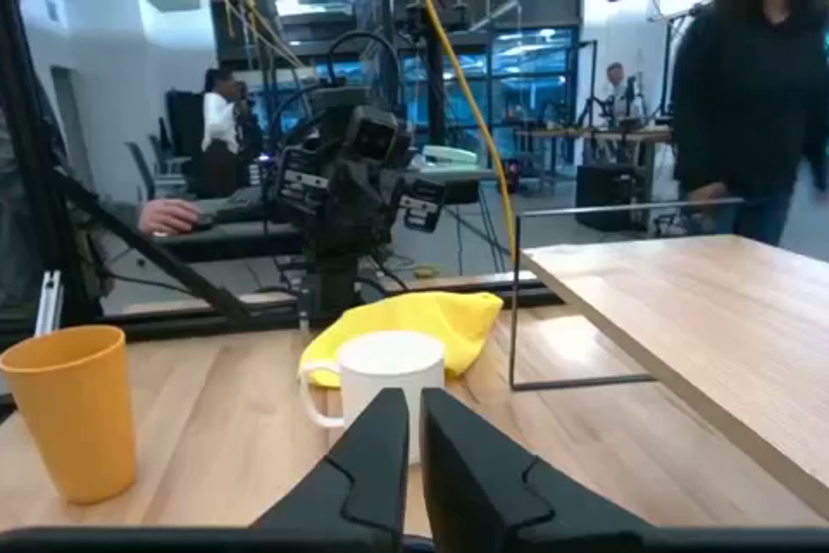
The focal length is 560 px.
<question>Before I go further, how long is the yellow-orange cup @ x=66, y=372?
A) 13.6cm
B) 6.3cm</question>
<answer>A</answer>
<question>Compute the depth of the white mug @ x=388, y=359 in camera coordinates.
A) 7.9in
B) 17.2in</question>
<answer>B</answer>
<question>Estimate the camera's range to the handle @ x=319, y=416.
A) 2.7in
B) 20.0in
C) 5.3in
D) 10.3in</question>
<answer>B</answer>
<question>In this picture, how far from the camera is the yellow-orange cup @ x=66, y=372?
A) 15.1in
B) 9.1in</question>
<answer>A</answer>
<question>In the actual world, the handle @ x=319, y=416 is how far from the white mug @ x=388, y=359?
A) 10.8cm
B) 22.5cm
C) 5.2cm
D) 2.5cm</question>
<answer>A</answer>
